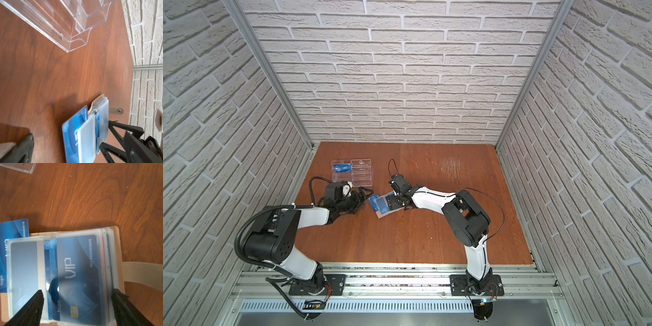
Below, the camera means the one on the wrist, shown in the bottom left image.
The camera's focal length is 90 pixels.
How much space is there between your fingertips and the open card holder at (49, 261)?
1.8 in
